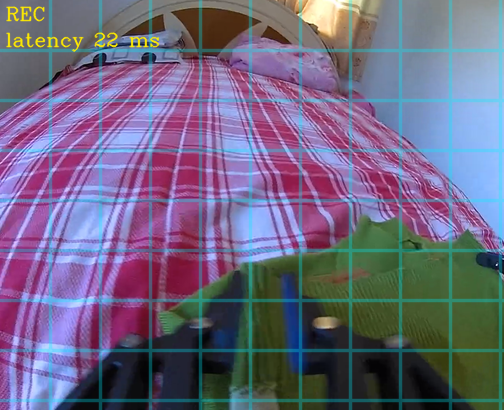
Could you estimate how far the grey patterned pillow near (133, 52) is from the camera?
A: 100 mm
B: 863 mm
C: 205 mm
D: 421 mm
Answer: B
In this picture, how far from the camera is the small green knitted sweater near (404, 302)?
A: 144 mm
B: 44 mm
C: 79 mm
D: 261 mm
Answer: A
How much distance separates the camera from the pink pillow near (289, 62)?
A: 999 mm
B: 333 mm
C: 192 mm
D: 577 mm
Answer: A
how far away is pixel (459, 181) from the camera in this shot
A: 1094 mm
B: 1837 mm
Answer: A
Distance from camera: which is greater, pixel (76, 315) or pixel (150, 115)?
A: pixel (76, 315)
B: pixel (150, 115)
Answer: B
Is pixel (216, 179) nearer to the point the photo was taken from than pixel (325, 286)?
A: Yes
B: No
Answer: B
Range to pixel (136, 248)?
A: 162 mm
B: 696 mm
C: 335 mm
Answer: A
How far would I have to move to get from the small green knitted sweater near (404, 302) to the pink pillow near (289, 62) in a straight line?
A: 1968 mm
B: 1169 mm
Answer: B
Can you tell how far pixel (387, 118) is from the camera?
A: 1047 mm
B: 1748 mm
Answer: B
